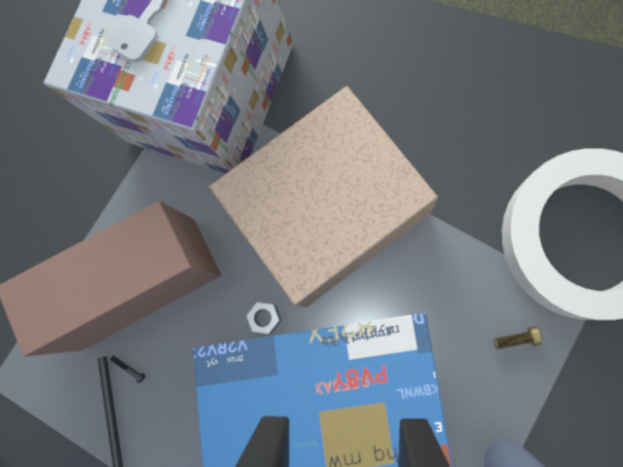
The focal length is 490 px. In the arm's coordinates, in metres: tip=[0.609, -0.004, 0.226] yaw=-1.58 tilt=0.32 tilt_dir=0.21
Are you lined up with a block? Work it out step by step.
Block: pixel (107, 281)
Spot straight below the gripper: (367, 365)
Gap right in the picture ≈ -0.153 m
Gap up in the picture ≈ 0.047 m
Picture right, in the arm's axes = (cos(yaw), sin(yaw)) = (cos(-1.58), sin(-1.58)) = (-0.009, -1.000)
Picture up, in the arm's axes = (-sin(yaw), cos(yaw)) = (1.000, -0.009)
Move = gap right × picture right + gap up × picture up = -0.153 × (-0.009, -1.000) + 0.047 × (1.000, -0.009) = (0.048, 0.153) m
Target = tip + move = (0.609, -0.004) + (0.048, 0.153) = (0.657, 0.149) m
Length of the move = √(0.048² + 0.153²) = 0.160 m
Lined up (within 0.02 m)? 0.160 ≥ 0.02, so no
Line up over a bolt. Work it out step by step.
Bolt: pixel (520, 339)
Spot straight below the gripper: (367, 365)
Gap right in the picture ≈ 0.098 m
Gap up in the picture ≈ 0.017 m
Picture right, in the arm's axes = (cos(yaw), sin(yaw)) = (cos(-1.58), sin(-1.58)) = (-0.009, -1.000)
Picture up, in the arm's axes = (-sin(yaw), cos(yaw)) = (1.000, -0.009)
Move = gap right × picture right + gap up × picture up = 0.098 × (-0.009, -1.000) + 0.017 × (1.000, -0.009) = (0.016, -0.098) m
Target = tip + move = (0.609, -0.004) + (0.016, -0.098) = (0.625, -0.102) m
Length of the move = √(0.016² + (-0.098)²) = 0.099 m
Lined up to begin with (within 0.02 m)? 0.099 ≥ 0.02, so no
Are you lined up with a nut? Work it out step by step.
Nut: pixel (254, 316)
Spot straight below the gripper: (367, 365)
Gap right in the picture ≈ -0.078 m
Gap up in the picture ≈ 0.028 m
Picture right, in the arm's axes = (cos(yaw), sin(yaw)) = (cos(-1.58), sin(-1.58)) = (-0.009, -1.000)
Picture up, in the arm's axes = (-sin(yaw), cos(yaw)) = (1.000, -0.009)
Move = gap right × picture right + gap up × picture up = -0.078 × (-0.009, -1.000) + 0.028 × (1.000, -0.009) = (0.029, 0.078) m
Target = tip + move = (0.609, -0.004) + (0.029, 0.078) = (0.638, 0.074) m
Length of the move = √(0.029² + 0.078²) = 0.083 m
Lined up (within 0.02 m)? 0.083 ≥ 0.02, so no
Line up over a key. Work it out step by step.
Key: pixel (135, 33)
Spot straight below the gripper: (367, 365)
Gap right in the picture ≈ -0.130 m
Gap up in the picture ≈ 0.181 m
Picture right, in the arm's axes = (cos(yaw), sin(yaw)) = (cos(-1.58), sin(-1.58)) = (-0.009, -1.000)
Picture up, in the arm's axes = (-sin(yaw), cos(yaw)) = (1.000, -0.009)
Move = gap right × picture right + gap up × picture up = -0.130 × (-0.009, -1.000) + 0.181 × (1.000, -0.009) = (0.182, 0.128) m
Target = tip + move = (0.609, -0.004) + (0.182, 0.128) = (0.791, 0.124) m
Length of the move = √(0.182² + 0.128²) = 0.223 m
Lined up to begin with (within 0.02 m)? 0.223 ≥ 0.02, so no
